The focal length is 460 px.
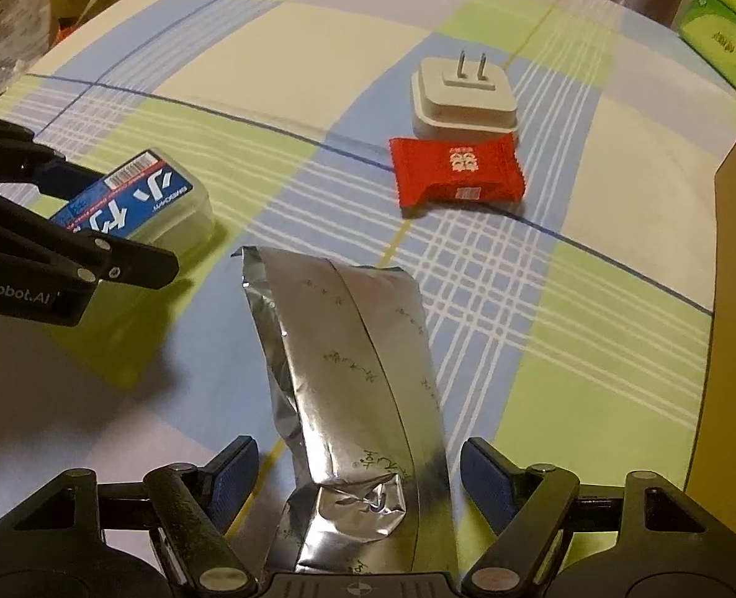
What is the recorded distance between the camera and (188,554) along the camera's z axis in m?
0.06

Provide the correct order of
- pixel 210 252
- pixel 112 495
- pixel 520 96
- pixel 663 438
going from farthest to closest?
1. pixel 520 96
2. pixel 210 252
3. pixel 663 438
4. pixel 112 495

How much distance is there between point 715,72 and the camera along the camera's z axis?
1.246 ft

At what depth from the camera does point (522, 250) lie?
225 mm

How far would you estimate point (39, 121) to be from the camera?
0.28 m

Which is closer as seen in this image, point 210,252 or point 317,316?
point 317,316

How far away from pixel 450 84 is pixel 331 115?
0.07 metres

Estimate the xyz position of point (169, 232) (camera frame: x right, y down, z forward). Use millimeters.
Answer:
(-87, -30, 191)

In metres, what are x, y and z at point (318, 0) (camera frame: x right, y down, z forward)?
(-0.044, -0.278, 0.366)

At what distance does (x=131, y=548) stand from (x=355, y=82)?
0.966 feet

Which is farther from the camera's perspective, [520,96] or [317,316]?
[520,96]

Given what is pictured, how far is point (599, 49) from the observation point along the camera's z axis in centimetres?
35.3

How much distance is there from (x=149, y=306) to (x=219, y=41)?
9.89 inches

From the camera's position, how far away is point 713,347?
19.4 centimetres

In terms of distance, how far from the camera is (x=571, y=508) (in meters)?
0.08

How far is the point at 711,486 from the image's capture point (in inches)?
5.52

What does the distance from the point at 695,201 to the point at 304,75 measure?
0.927 ft

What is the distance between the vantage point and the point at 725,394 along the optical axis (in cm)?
16.3

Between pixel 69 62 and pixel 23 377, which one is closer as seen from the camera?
pixel 23 377

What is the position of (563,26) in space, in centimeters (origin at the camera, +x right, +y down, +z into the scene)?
(19.2, -27.2, 37.2)

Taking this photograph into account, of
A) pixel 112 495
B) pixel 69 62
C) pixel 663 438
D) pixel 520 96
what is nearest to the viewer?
pixel 112 495

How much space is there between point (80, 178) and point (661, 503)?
0.817 feet

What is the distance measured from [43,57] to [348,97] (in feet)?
1.11
